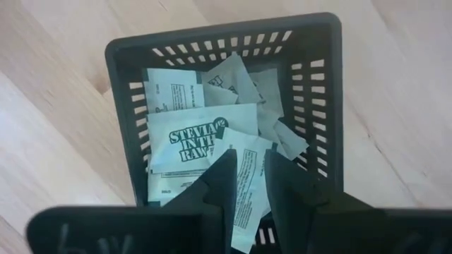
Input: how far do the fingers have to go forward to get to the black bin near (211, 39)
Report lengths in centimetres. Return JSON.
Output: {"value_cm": 2.8}
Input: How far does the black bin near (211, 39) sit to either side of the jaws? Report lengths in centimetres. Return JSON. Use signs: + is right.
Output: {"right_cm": -1.7}
